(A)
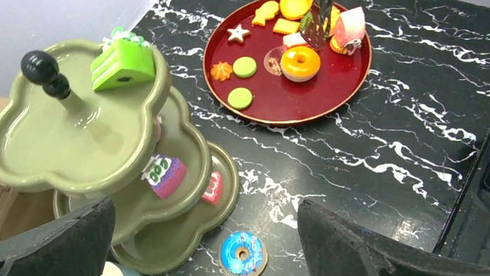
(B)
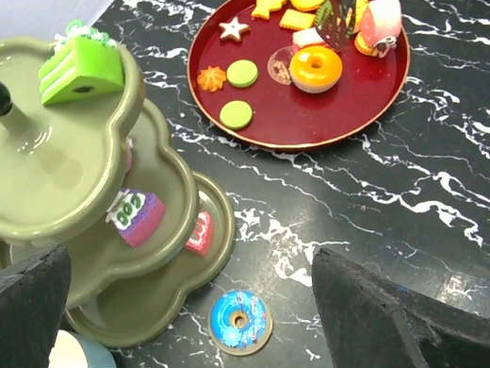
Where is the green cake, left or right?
Left
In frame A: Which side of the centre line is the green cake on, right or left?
Left
